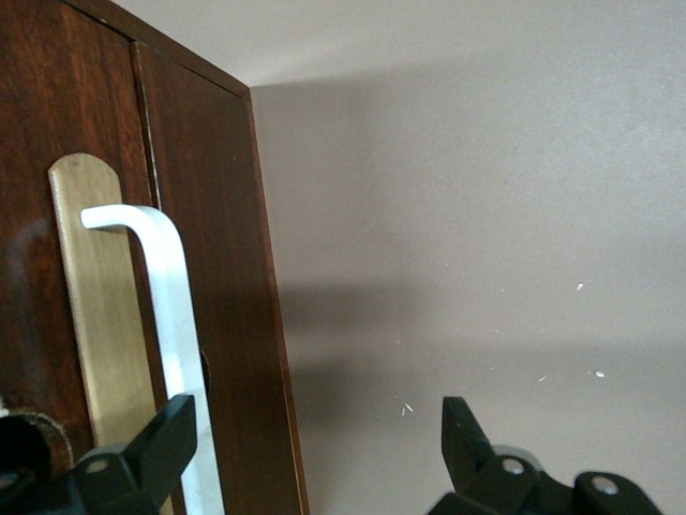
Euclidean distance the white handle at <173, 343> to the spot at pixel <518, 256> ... 20.4 cm.
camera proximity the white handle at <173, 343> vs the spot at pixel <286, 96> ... The white handle at <173, 343>.
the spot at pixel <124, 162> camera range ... 17.3 cm.
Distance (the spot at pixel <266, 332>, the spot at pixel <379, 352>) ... 7.9 cm.
